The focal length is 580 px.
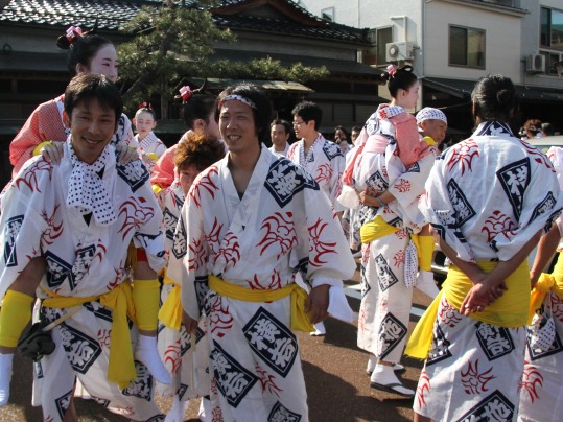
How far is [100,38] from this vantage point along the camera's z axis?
323 centimetres

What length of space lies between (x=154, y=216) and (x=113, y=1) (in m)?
14.6

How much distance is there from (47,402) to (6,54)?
10337 mm

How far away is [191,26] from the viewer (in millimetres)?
10736

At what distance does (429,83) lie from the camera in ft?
62.0

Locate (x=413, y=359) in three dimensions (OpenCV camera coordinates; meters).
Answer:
(1.06, 1.20, 4.69)

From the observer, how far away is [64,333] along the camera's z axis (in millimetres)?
2581

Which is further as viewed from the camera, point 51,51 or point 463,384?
point 51,51

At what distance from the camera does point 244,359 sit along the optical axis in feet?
8.81

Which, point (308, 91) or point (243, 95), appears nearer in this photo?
point (243, 95)

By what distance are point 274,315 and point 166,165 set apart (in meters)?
2.04

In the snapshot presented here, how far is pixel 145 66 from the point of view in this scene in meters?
10.5

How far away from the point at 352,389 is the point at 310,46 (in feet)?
44.6

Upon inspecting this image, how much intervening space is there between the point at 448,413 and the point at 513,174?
1192mm

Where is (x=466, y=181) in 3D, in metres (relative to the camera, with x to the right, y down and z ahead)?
(0.88, -0.14, 2.75)

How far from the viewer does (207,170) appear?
2.80 m

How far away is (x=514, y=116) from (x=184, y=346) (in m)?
2.06

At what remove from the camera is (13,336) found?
235cm

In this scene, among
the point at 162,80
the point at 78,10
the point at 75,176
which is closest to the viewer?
the point at 75,176

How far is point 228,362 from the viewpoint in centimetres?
270

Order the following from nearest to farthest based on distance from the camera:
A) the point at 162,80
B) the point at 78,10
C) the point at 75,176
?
the point at 75,176
the point at 162,80
the point at 78,10

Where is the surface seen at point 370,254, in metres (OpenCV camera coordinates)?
(0.64, 0.31, 4.21)

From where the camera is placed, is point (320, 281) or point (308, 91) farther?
point (308, 91)
